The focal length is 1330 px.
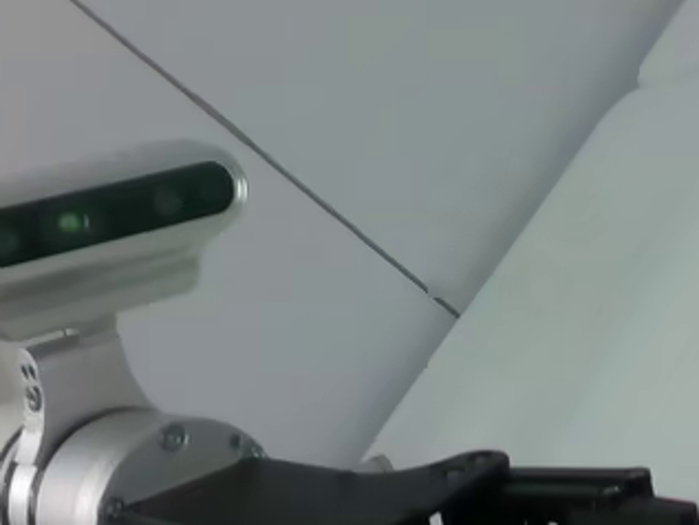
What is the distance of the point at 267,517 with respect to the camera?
314 millimetres

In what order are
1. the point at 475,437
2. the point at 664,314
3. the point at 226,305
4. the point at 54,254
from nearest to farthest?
the point at 54,254, the point at 664,314, the point at 475,437, the point at 226,305

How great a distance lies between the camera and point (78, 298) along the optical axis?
0.383m

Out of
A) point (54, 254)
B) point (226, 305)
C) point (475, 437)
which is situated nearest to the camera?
point (54, 254)

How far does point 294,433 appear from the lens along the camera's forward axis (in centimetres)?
91.0

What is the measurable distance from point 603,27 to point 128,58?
0.339 meters

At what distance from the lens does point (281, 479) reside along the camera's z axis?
0.346 m

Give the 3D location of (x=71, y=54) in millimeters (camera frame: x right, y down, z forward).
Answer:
(-174, -131, 861)

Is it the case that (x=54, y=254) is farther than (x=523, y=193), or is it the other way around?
(x=523, y=193)

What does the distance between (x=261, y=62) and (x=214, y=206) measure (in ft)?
1.709

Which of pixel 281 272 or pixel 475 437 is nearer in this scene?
pixel 475 437

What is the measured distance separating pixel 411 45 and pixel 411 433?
0.885ft

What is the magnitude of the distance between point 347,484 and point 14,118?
582 mm

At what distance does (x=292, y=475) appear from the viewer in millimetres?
348

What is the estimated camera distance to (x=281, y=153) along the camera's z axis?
2.958 ft

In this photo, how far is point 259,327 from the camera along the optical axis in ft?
2.956

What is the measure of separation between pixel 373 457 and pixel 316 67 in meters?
0.264

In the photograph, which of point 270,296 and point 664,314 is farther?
point 270,296

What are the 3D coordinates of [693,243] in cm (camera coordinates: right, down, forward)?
(17.9, -1.0, 68.6)

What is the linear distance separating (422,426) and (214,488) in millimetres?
497

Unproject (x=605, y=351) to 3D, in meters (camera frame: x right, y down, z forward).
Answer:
(0.133, 0.047, 0.690)

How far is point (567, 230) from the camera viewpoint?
0.850 m

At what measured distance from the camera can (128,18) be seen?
0.871m
